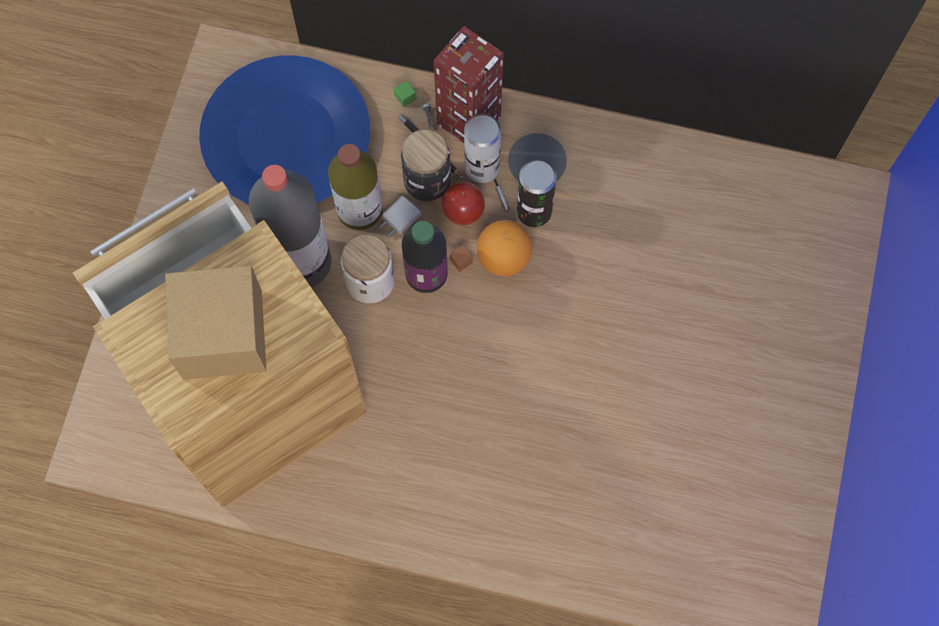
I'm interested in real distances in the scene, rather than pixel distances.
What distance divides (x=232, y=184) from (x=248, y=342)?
1.896 feet

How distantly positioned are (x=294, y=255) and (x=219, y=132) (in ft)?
1.026

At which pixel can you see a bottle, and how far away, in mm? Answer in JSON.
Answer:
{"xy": [355, 188], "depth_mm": 1991}

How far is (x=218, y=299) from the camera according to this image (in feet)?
5.340

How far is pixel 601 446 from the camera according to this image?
6.622 feet

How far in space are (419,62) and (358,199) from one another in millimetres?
961

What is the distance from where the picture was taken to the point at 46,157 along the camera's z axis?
287.4 centimetres

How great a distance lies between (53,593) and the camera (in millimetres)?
2593

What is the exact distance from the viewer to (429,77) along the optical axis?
86.90 inches

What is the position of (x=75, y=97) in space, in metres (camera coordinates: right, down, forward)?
(-0.811, -0.444, 2.917)

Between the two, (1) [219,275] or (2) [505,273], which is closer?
(1) [219,275]

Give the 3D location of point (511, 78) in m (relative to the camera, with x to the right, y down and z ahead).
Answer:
(0.086, -0.476, 2.878)

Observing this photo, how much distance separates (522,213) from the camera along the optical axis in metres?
2.092

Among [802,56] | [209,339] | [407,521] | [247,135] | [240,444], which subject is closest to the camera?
[209,339]

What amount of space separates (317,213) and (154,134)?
1085 millimetres

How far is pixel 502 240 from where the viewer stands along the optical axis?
203.9cm

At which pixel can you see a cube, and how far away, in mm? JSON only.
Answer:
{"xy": [461, 258], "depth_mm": 2085}

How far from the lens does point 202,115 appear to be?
7.101ft

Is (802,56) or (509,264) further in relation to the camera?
(802,56)
